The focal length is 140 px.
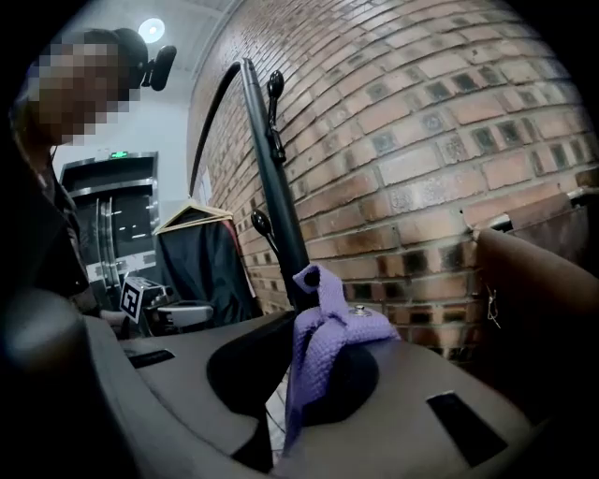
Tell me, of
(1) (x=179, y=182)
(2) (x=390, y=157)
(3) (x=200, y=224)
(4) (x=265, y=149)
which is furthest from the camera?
(1) (x=179, y=182)

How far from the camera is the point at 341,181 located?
314 millimetres

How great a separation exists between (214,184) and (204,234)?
0.46m

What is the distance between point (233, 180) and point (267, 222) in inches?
27.24

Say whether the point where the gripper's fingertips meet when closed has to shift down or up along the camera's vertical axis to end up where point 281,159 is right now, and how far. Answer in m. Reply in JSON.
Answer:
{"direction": "up", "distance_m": 0.129}

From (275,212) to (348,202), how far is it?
0.24 metres

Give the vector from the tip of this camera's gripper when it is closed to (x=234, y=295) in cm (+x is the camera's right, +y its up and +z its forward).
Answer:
(-32.4, -23.7, 55.8)

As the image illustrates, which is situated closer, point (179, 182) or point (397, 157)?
point (397, 157)

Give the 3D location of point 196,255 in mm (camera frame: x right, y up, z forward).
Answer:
(-538, -89, 645)

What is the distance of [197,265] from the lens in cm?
63.6

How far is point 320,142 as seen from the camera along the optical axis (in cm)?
32.7

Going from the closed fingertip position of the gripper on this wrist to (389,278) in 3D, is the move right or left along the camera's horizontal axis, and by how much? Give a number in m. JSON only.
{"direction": "right", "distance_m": 0.206}

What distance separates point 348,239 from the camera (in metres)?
0.33

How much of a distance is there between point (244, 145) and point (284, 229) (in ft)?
2.18

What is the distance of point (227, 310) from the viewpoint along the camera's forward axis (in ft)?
2.14

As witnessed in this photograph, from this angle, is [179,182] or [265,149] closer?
[265,149]

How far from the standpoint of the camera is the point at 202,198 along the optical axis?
1.25 m

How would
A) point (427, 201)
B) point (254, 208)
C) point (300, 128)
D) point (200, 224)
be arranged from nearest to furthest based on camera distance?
point (427, 201)
point (300, 128)
point (254, 208)
point (200, 224)

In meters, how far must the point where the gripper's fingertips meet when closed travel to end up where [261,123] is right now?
0.18

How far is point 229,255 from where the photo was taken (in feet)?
2.26

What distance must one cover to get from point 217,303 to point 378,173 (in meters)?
0.84

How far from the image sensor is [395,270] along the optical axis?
0.865 ft

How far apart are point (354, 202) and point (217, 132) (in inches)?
43.75

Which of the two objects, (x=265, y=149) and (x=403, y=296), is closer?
(x=265, y=149)

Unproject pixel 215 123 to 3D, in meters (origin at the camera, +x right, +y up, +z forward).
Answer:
(-0.644, 0.891, 0.825)

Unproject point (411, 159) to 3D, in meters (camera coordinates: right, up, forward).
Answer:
(0.213, 0.150, 0.206)

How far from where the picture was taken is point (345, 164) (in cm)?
29.7
